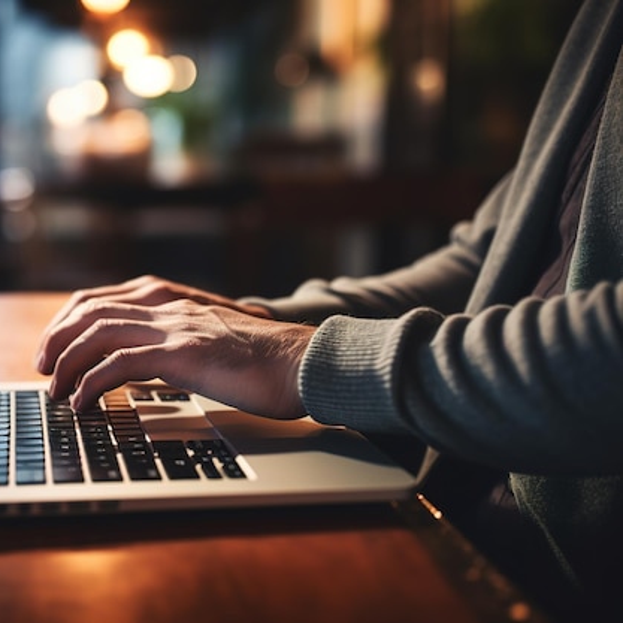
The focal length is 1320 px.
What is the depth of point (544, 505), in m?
0.949
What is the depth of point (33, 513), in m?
0.756
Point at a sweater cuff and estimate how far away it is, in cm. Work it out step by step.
Location: (353, 374)
Edges: (351, 428), (354, 318)
Apparent size = √((354 - 351)² + (428 - 318)²) = 110 px
Physical size ≈ 7.0 cm
Depth = focal length · physical size / apparent size = 1320 · 7.0 / 110 = 84.0 cm
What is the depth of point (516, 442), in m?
0.794
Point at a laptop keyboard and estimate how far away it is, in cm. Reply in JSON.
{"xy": [88, 444], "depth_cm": 84.7}
